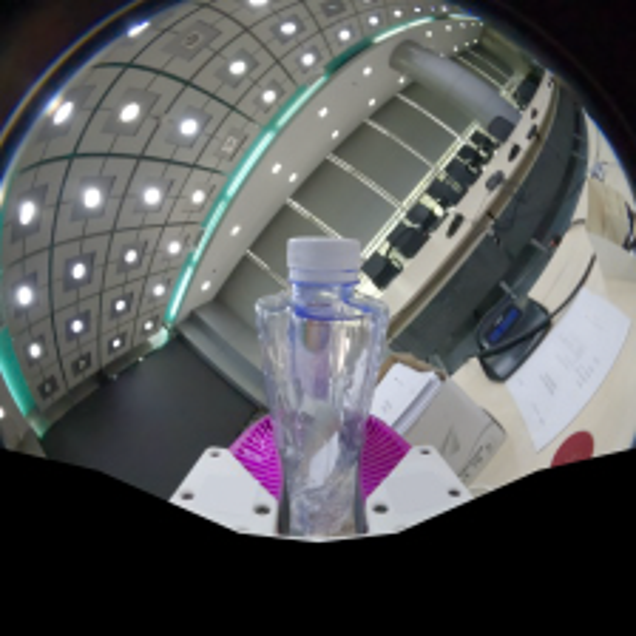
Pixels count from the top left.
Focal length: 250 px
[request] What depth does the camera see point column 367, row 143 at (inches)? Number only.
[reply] 167.7
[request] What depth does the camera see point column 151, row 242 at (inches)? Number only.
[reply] 86.1
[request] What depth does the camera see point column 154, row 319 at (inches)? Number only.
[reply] 134.9
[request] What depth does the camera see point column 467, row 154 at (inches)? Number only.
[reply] 148.1
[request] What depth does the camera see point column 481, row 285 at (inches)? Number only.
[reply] 61.9
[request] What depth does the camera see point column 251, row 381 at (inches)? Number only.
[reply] 174.8
